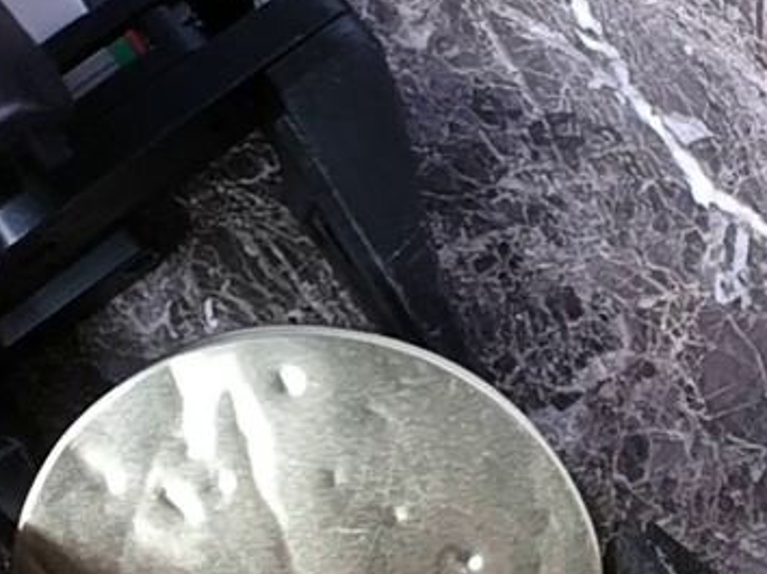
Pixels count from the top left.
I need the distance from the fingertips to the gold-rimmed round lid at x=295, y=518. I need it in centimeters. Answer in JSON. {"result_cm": 1.1}
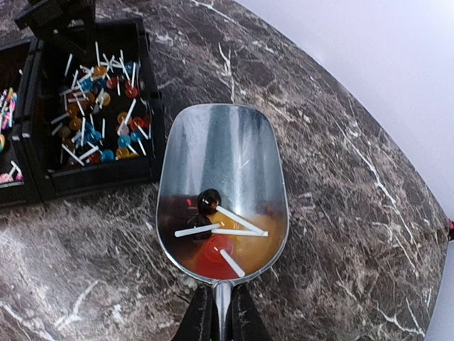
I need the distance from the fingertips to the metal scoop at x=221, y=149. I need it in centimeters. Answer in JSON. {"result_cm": 7.4}
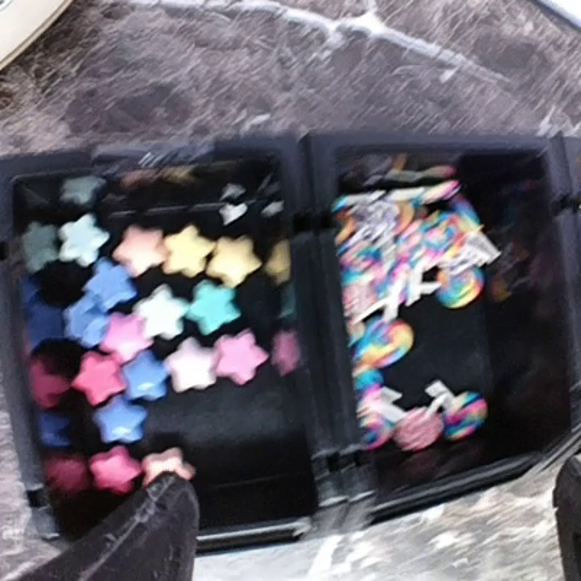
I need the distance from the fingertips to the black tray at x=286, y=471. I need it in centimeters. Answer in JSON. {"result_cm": 16.1}
